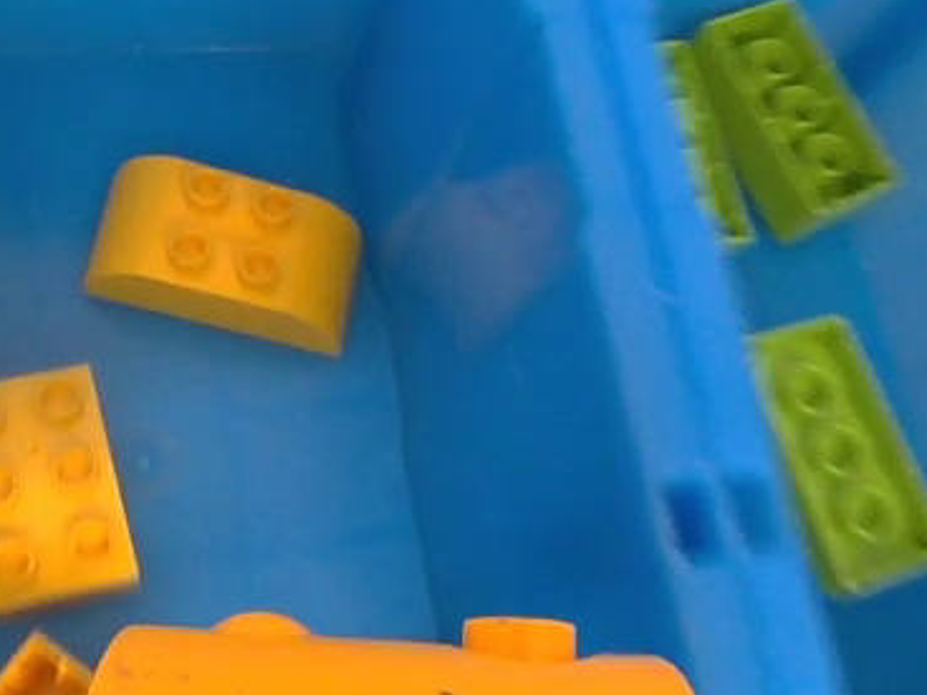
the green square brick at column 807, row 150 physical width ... 0.04 meters
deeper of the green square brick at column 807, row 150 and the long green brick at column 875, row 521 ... the green square brick
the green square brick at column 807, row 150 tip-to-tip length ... 0.07 meters
